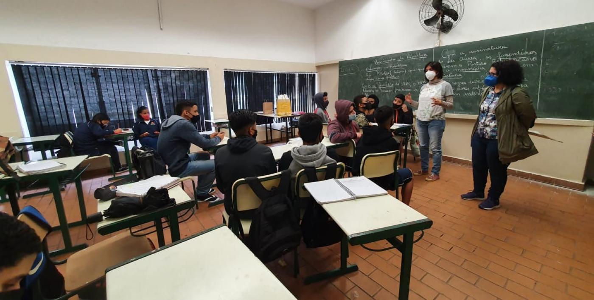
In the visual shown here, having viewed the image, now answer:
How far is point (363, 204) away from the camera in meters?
1.30

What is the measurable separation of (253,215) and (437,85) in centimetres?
300

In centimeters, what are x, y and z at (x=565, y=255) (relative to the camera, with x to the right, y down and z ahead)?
(203, 80, 198)

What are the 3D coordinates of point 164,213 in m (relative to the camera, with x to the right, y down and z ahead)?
(-0.68, 0.33, 1.35)

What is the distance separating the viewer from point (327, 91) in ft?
22.0

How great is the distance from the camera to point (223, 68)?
5535 millimetres

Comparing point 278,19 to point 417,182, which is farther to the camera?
point 278,19

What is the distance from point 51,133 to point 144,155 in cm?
330

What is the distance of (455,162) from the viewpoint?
14.2ft

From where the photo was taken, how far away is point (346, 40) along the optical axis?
597 cm

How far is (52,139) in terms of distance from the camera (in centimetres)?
356

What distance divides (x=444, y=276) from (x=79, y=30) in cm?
563

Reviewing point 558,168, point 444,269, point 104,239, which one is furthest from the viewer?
point 558,168

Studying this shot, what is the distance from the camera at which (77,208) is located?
304cm

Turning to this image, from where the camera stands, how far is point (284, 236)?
1.46 metres

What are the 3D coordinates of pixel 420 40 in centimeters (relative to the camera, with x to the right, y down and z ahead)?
(212, -188, 451)

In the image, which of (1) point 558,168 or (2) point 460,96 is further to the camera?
(2) point 460,96

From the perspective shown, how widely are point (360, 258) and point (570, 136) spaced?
126 inches

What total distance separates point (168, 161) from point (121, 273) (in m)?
1.97

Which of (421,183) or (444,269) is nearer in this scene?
(444,269)

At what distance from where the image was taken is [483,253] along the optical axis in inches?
80.0

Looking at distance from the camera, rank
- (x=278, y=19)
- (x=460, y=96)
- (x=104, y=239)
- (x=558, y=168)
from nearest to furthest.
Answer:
(x=104, y=239) < (x=558, y=168) < (x=460, y=96) < (x=278, y=19)

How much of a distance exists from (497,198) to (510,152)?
2.12ft
